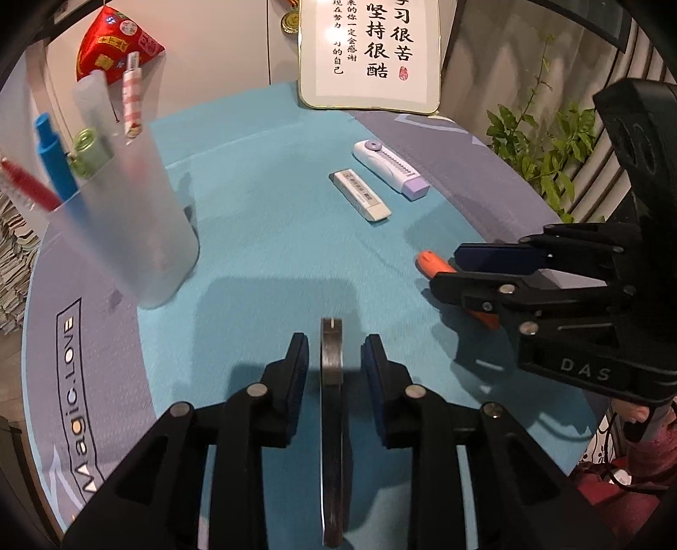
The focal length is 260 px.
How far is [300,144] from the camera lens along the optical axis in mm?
228

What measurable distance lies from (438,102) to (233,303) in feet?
1.170

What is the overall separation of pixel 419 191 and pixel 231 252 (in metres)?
0.147

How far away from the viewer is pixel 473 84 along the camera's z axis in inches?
23.63

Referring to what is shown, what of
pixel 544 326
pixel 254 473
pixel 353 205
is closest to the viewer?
pixel 254 473

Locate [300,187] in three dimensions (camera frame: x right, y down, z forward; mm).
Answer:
(-31, -70, 194)

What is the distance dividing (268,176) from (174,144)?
15.7 centimetres

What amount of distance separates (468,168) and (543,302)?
8.16 inches

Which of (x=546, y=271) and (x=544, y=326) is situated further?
(x=546, y=271)

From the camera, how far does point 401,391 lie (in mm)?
80

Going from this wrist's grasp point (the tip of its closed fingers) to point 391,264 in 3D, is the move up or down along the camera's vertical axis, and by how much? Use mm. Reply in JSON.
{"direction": "up", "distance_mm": 42}

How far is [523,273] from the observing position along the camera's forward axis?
12.7cm

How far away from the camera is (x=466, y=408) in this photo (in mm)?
71

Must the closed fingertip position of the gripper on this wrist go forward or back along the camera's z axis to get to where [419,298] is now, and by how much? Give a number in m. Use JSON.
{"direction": "forward", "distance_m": 0.019}

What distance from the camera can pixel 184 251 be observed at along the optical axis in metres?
0.138

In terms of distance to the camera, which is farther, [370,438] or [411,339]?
[411,339]

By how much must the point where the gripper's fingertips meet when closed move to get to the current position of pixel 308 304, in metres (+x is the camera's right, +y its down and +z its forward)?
(-0.017, -0.019, 0.013)

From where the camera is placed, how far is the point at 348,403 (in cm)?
11.7

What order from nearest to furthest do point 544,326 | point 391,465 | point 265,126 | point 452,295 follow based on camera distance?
1. point 544,326
2. point 391,465
3. point 452,295
4. point 265,126

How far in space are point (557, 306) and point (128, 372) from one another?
0.218 metres

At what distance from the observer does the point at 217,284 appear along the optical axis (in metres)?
0.146

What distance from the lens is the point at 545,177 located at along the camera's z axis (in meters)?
0.429

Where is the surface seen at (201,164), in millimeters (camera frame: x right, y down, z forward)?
(-133, -107, 208)

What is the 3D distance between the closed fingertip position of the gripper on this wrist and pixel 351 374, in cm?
1.7

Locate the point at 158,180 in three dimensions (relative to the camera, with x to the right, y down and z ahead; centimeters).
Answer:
(-9.2, -4.8, 10.0)

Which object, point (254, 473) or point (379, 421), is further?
point (379, 421)

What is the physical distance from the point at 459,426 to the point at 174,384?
0.136m
